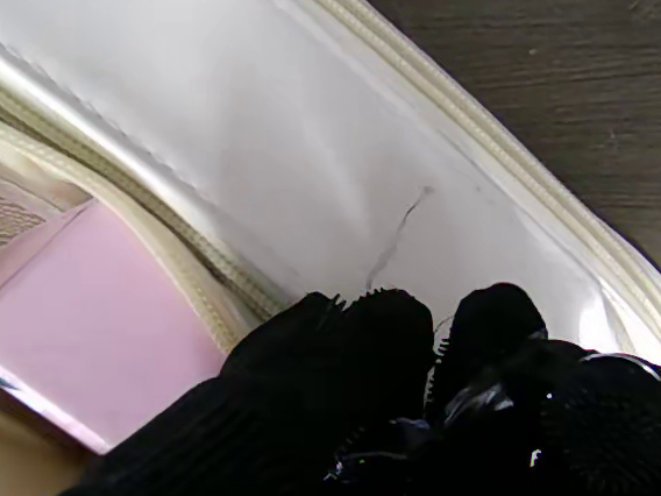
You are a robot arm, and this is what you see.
What depth does the camera see pixel [542, 280] at (inches)? 5.5 inches
I'd like the distance from the camera to pixel [256, 381]. Measure in inches. 3.1 inches
Can you tell how far pixel [480, 319] is from the camera (inches)? 4.1 inches
how much further back is pixel [73, 165] compared to pixel [495, 332]
Measure in inches. 0.9 inches
Along the viewing direction, how far away is pixel [222, 456] (inches)? 2.7 inches
